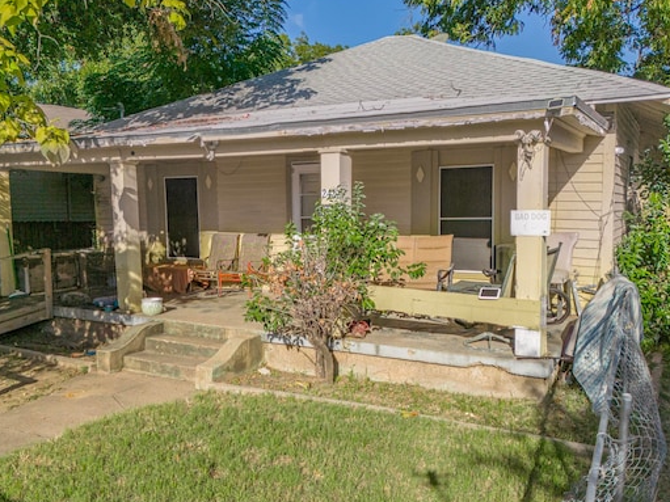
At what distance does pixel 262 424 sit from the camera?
4.86 m

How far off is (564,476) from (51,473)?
12.4ft

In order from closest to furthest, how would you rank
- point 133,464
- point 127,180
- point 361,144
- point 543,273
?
point 133,464
point 543,273
point 361,144
point 127,180

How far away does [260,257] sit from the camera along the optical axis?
31.4 feet

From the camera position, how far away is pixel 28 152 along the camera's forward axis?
841 cm

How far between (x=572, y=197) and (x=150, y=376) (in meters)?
6.24

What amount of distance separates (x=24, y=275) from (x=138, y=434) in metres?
6.19

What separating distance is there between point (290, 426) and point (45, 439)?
85.2 inches

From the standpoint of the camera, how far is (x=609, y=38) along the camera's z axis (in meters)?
15.9

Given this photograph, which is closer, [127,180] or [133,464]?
[133,464]

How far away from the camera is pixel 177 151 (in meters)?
7.68

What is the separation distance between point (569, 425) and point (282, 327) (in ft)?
9.83

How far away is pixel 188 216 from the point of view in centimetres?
1087

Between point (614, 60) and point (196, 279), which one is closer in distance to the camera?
point (196, 279)

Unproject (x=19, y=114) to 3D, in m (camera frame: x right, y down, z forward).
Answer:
(-2.50, -1.08, 4.20)

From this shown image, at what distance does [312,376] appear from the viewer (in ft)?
20.7

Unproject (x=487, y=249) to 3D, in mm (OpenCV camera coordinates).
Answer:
(2356, -22, 8419)

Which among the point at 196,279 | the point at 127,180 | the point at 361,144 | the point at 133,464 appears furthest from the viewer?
the point at 196,279

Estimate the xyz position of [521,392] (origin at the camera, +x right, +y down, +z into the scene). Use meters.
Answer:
(1.84, 1.40, 5.41)

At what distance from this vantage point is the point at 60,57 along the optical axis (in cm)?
997

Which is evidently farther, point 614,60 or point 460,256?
point 614,60

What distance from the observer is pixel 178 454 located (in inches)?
169

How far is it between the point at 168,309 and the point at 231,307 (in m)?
0.93
